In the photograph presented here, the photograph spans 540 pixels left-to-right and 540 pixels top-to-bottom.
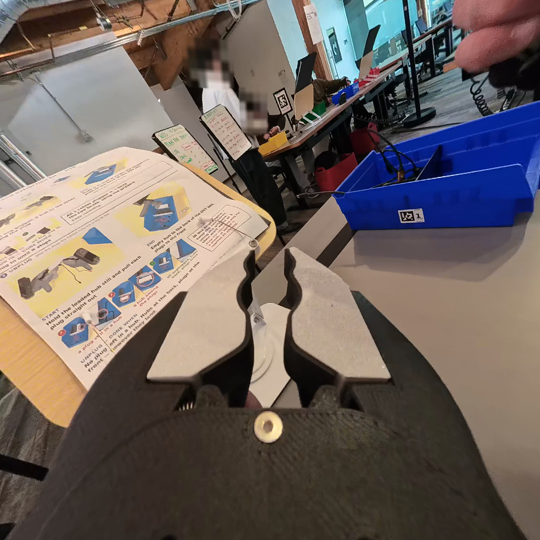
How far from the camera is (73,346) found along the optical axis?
0.23 meters

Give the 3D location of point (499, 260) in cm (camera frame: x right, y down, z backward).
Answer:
(31.5, -1.3, -31.0)

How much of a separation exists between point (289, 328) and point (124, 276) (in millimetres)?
274

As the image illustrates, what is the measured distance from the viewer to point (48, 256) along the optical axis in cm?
27.5

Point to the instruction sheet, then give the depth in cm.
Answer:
[117, 233], 30.3 cm

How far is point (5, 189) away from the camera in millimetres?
2928

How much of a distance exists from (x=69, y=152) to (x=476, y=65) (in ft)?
15.36

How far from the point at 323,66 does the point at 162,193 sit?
4.61 metres

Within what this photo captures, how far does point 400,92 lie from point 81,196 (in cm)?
558.0

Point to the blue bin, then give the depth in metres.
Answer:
(438,201), 0.366 metres

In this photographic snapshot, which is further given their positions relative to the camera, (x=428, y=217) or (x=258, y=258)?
(x=428, y=217)

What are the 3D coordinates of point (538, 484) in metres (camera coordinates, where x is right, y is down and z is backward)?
(0.199, 0.160, -0.168)

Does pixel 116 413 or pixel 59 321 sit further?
pixel 59 321

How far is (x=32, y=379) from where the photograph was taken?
0.22m

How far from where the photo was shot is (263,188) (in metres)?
2.28

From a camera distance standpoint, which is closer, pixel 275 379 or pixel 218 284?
pixel 218 284

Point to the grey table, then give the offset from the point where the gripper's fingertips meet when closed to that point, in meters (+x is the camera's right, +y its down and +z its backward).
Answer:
(438,336), offset (0.205, 0.092, -0.134)

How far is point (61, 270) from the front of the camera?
0.27 meters

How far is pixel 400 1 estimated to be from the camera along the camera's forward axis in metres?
4.70

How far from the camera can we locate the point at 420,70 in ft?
15.65
